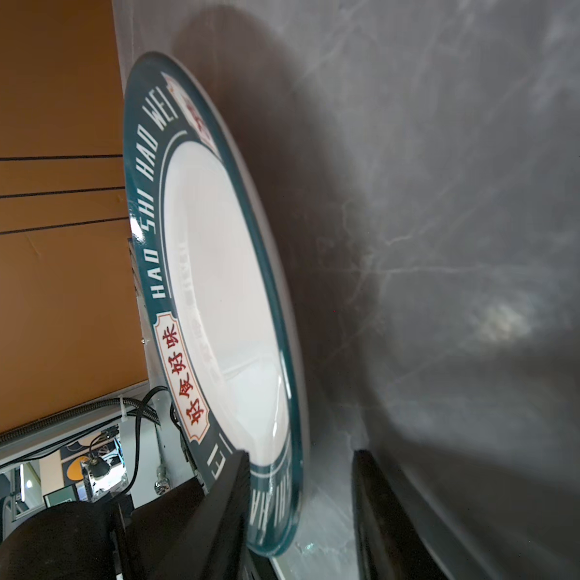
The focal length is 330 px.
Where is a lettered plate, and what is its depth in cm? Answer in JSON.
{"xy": [215, 291], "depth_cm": 16.1}
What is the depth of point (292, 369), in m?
0.077
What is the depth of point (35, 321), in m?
0.409
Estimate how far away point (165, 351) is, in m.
0.229
